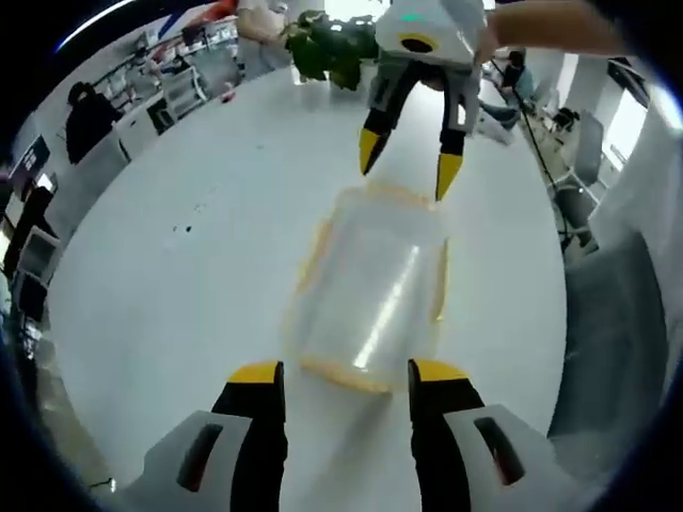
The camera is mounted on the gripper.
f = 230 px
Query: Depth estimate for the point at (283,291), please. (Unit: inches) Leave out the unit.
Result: 9.5
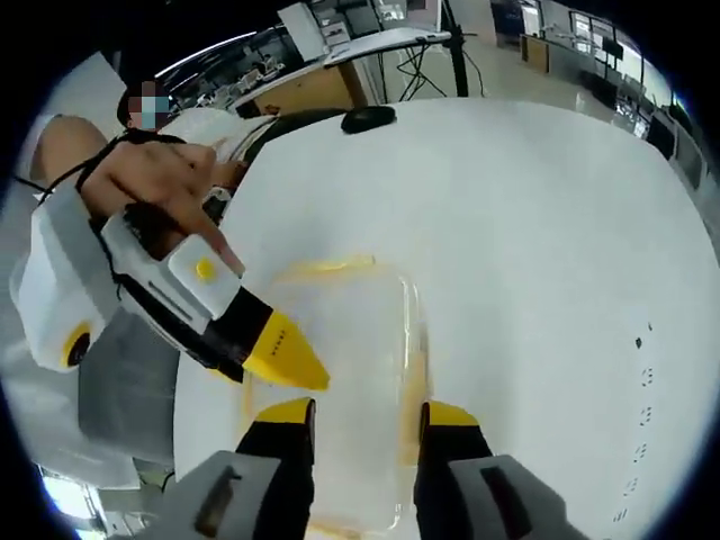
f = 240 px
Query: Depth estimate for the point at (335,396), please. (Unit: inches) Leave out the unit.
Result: 7.7
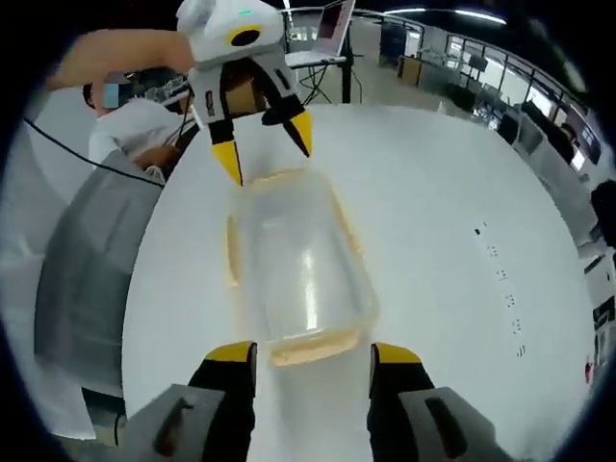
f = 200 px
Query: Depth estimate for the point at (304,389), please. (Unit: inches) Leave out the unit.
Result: 6.7
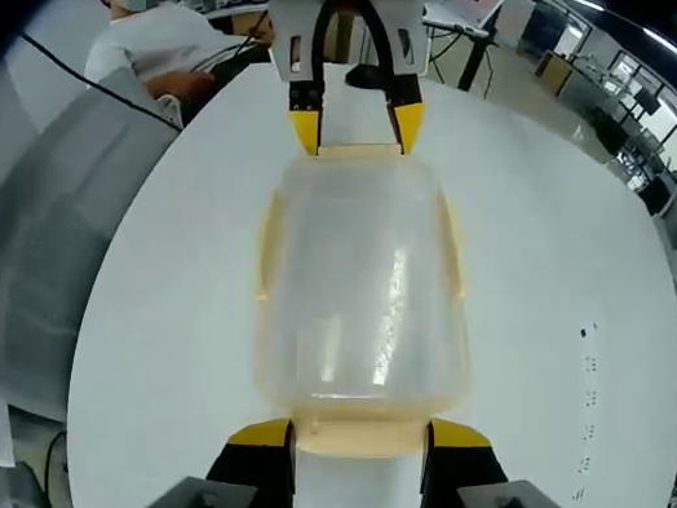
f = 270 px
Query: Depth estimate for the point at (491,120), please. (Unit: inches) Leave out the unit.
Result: 16.5
